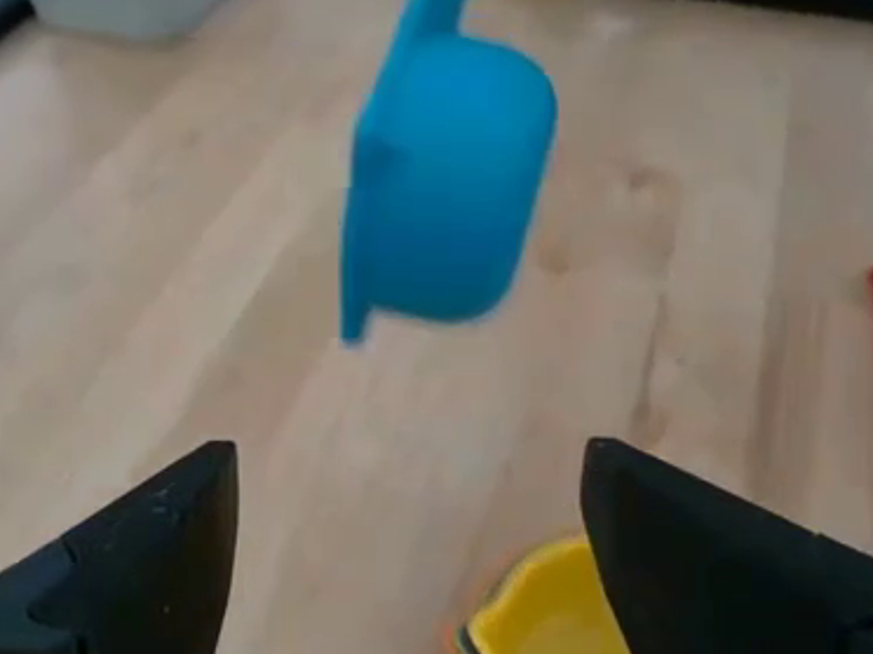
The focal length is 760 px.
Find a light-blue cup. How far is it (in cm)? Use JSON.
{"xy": [461, 111], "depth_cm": 14.6}
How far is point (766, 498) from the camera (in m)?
0.29
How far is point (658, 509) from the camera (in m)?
0.09
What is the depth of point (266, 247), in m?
0.40
